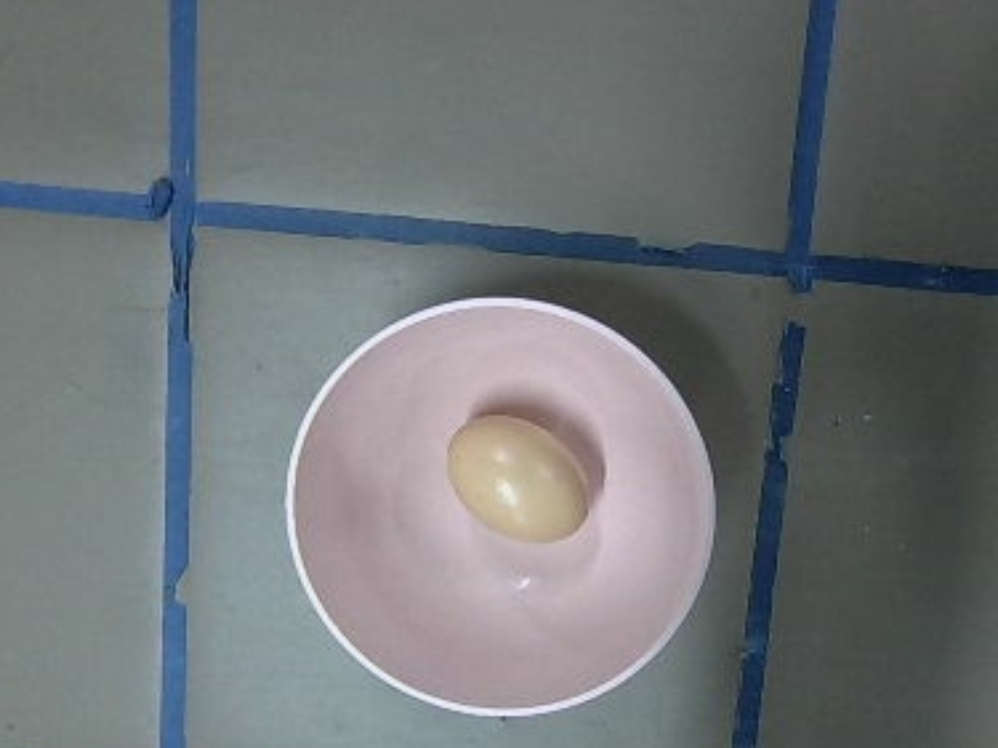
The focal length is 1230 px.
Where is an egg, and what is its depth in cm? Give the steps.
Location: (520, 483)
Opposite edges: (451, 445), (587, 513)
Size in pixels = √((587 - 451)² + (513 - 445)²) = 152 px
Physical size ≈ 5.7 cm
Depth = focal length · physical size / size in pixels = 1230 · 5.7 / 152 = 46.1 cm
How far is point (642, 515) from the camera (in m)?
0.475
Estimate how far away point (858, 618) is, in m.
0.504
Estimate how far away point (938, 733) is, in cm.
51.3
